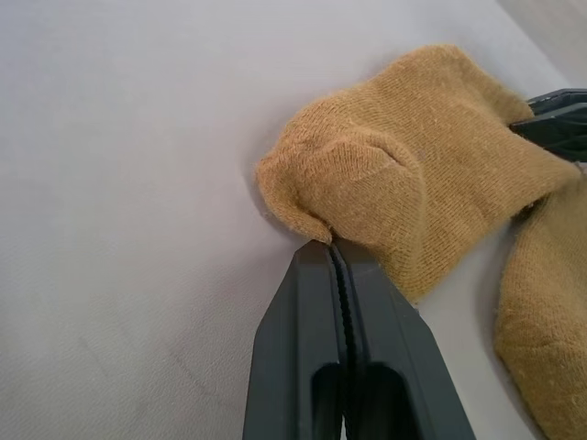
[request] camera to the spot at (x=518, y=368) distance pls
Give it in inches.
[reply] The spot at (x=518, y=368) sits about 4.3 in away.
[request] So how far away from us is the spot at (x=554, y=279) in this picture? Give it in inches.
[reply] Approximately 4.7 in.
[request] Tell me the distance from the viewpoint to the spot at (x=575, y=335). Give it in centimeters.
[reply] Approximately 9.9 cm.
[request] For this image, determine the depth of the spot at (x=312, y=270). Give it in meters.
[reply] I'd say 0.076 m.
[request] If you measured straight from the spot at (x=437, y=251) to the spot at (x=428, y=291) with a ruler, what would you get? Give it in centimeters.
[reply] ~1.2 cm
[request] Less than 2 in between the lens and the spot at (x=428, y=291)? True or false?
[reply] False
